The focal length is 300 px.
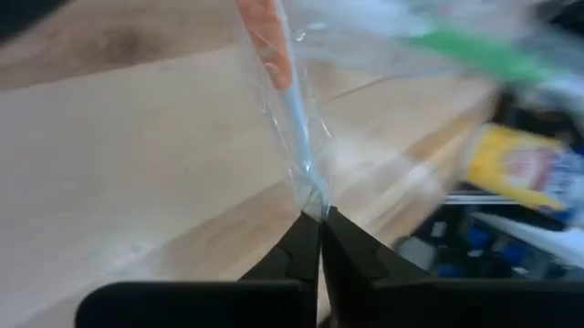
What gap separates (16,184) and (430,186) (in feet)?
1.465

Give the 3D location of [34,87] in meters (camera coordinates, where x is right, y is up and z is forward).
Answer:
(-0.082, 0.025, 0.092)

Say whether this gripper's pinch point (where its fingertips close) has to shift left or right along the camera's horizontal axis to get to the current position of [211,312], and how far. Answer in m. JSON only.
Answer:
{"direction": "left", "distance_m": 0.020}

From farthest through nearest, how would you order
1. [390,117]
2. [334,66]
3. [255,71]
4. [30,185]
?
[390,117] → [334,66] → [255,71] → [30,185]

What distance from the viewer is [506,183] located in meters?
0.451

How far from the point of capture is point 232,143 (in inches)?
6.07

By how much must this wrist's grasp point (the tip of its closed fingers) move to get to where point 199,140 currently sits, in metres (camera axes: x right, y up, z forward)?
(-0.055, 0.031, 0.031)

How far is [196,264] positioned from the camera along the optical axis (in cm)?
17.1

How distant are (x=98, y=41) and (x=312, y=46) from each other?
105 mm

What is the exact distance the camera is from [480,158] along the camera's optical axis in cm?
46.8

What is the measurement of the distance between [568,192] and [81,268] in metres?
0.538

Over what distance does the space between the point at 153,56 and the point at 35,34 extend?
34mm

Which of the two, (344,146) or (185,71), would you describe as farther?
(344,146)

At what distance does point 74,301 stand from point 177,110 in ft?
0.315

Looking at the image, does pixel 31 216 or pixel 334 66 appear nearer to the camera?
pixel 31 216

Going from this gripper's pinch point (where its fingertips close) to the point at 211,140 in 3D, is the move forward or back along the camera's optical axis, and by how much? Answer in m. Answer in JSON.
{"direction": "forward", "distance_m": 0.036}

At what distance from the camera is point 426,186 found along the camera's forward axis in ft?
1.376

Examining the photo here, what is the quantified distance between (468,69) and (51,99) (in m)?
0.399

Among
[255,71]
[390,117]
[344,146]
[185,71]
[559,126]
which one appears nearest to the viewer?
[185,71]

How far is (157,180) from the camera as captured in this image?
5.26 inches

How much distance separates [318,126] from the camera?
19.7 cm

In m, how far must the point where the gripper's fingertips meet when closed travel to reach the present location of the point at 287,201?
0.099

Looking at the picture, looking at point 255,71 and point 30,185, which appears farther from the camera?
point 255,71

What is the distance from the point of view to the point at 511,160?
441mm

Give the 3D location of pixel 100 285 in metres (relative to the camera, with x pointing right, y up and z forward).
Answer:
(-0.089, -0.055, 0.135)

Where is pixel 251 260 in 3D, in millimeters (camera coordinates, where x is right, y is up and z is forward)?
(-30, -65, 205)

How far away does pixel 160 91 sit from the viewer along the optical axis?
0.392ft
